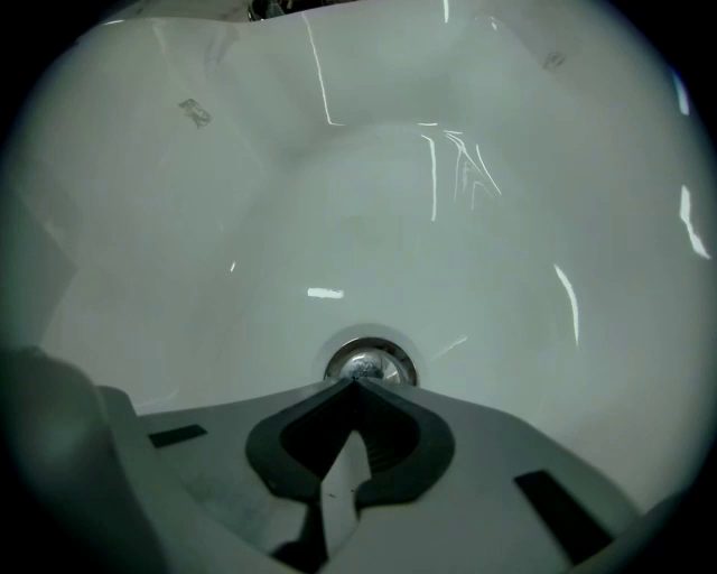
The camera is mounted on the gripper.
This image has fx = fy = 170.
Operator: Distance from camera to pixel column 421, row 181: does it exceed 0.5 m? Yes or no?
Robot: no
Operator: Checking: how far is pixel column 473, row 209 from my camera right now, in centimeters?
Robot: 27.6 cm or so.
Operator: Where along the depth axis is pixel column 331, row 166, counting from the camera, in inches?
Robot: Depth: 12.4 in.
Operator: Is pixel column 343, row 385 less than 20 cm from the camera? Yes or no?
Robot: yes
